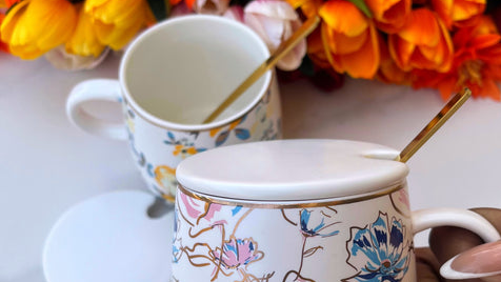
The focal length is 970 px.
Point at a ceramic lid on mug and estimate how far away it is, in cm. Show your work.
Pixel: (293, 170)
Endpoints: (177, 173), (406, 168)
Size in pixels = √((406 − 177)² + (173 − 168)²) = 229 px
Real size ≈ 9.5 cm
Distance from the camera = focal length × real size / size in pixels = 970 × 9.5 / 229 = 40.2 cm
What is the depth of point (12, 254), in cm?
56.4
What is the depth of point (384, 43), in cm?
54.9
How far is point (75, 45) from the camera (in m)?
0.534
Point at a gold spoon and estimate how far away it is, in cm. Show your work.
Pixel: (265, 65)
Endpoints: (202, 122), (318, 16)
Size in pixels = √((318 − 202)² + (122 − 16)²) = 157 px
Real size ≈ 8.3 cm
Distance from the camera = focal length × real size / size in pixels = 970 × 8.3 / 157 = 51.3 cm
